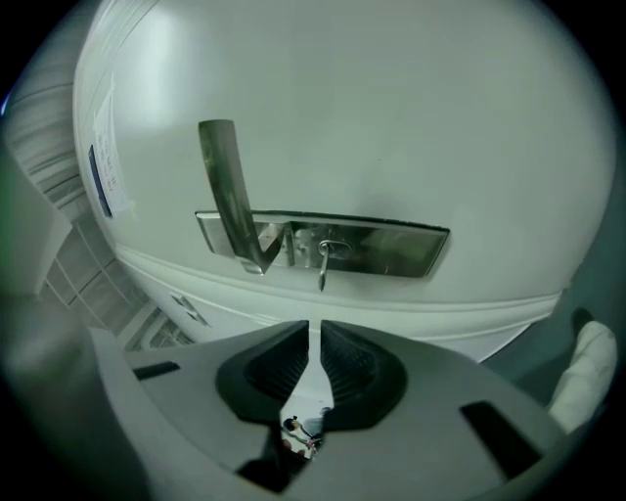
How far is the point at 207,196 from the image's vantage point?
168 mm

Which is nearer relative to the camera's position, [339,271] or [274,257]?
[274,257]

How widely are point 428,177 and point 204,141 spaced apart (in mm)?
183

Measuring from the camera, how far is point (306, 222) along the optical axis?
0.499 ft

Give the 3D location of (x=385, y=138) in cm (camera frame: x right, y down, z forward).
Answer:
(6.2, -9.6, 10.3)

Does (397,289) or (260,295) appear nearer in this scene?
(397,289)

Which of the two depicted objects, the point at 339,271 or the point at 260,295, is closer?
the point at 339,271

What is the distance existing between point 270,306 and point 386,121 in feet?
1.036

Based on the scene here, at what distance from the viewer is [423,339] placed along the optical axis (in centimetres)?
23.3

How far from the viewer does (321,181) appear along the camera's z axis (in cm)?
13.6

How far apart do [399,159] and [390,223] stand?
0.063 m

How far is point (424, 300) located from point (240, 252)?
27.5 centimetres

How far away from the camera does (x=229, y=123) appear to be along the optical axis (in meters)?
0.073

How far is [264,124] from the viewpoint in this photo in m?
0.112

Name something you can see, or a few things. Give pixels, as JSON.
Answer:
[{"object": "small key", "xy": [323, 263]}]

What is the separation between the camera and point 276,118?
108 millimetres

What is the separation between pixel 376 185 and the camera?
0.420 feet

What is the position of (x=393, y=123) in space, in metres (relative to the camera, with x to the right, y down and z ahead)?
(0.068, -0.107, 0.094)
